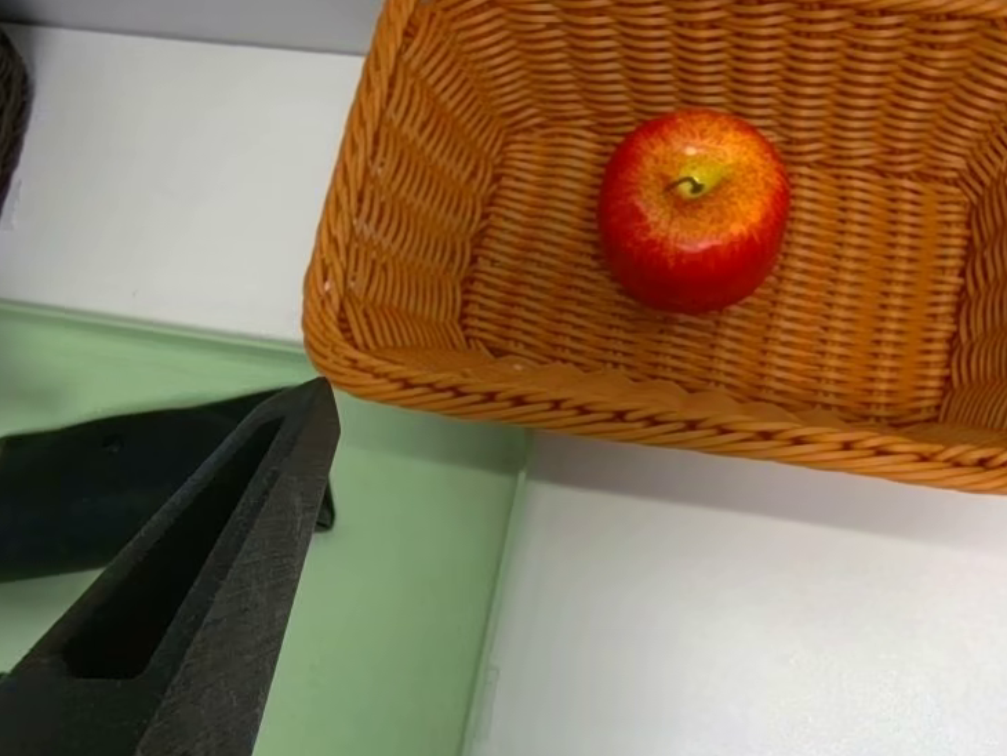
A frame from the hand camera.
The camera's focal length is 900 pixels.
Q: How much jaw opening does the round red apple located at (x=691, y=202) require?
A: approximately 3 in
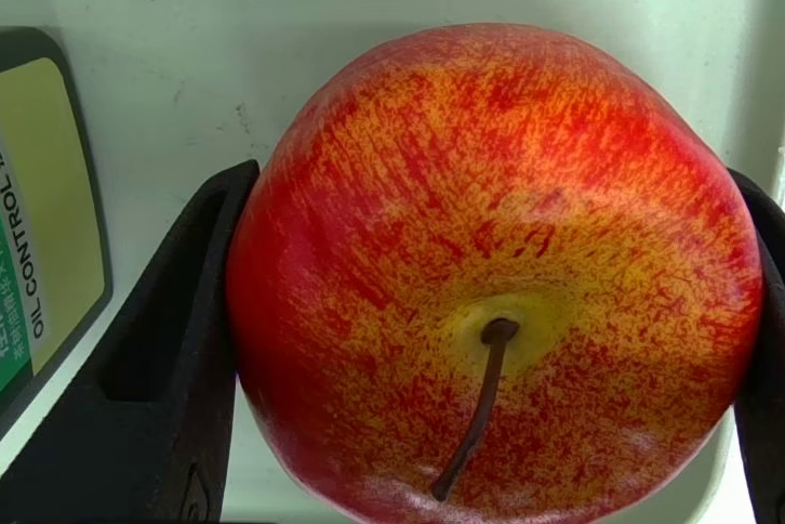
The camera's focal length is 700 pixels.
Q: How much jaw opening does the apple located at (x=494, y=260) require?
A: approximately 3 in
